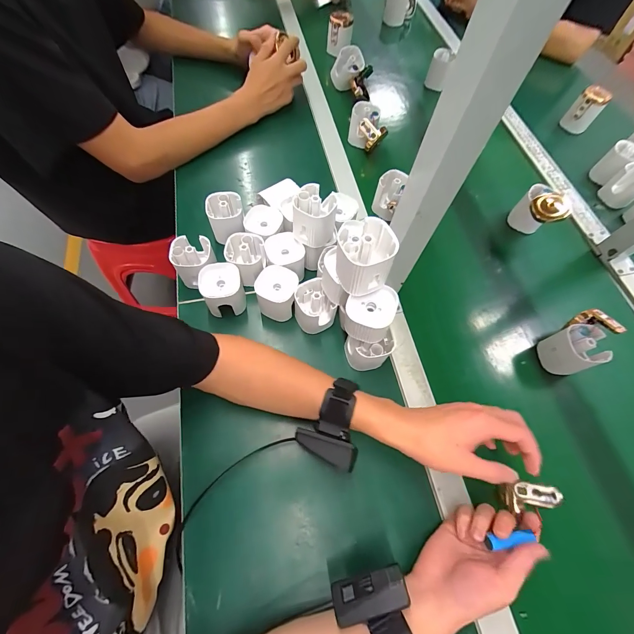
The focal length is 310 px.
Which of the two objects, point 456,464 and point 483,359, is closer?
point 456,464

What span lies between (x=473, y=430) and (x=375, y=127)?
1.917 ft

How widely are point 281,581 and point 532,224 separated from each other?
66.8 cm

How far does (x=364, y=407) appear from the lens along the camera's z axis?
332 millimetres

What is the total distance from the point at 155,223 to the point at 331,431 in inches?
25.10

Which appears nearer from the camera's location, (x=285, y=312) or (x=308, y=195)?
(x=308, y=195)

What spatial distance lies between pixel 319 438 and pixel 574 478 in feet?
1.509

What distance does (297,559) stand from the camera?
34.5 centimetres

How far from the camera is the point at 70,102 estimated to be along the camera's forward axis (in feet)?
1.526

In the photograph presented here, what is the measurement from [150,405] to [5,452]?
0.410m

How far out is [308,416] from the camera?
0.362 metres

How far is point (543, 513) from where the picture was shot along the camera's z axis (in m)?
0.492

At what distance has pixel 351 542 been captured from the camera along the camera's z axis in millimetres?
353

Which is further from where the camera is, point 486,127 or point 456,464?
point 456,464

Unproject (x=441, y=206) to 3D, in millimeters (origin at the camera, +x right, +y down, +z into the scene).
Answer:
(131, -117, 328)

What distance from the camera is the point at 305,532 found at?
1.173 ft

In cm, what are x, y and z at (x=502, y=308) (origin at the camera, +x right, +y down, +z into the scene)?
(33.6, -1.6, 56.3)

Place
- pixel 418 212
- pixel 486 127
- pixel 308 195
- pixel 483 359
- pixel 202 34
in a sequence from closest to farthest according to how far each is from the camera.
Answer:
1. pixel 486 127
2. pixel 418 212
3. pixel 308 195
4. pixel 483 359
5. pixel 202 34

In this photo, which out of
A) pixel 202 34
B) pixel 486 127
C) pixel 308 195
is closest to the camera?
pixel 486 127

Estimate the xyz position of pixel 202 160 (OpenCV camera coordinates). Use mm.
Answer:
(-225, -309, 613)

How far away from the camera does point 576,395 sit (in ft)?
1.715

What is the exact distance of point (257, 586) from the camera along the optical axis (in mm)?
335

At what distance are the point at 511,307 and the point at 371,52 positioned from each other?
2.781 ft
